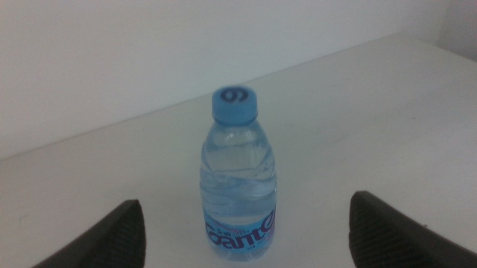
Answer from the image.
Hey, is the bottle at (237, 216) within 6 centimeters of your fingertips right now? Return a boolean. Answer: False
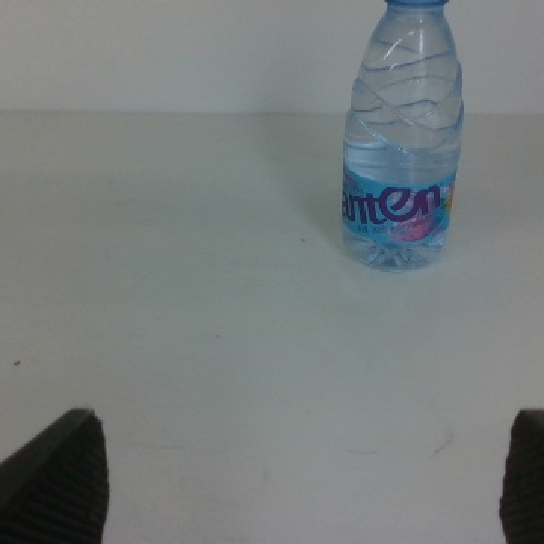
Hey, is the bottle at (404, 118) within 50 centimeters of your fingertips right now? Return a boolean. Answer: True
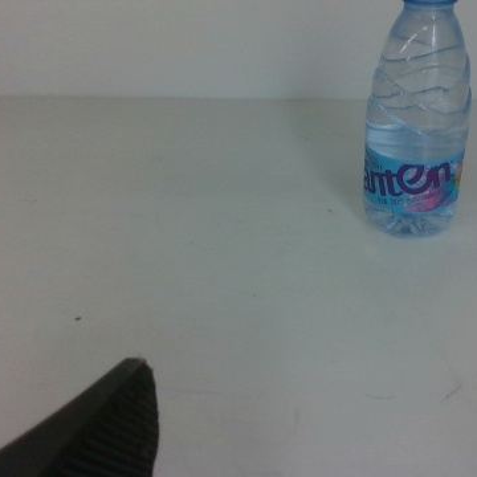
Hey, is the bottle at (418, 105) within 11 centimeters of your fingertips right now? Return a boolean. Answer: False
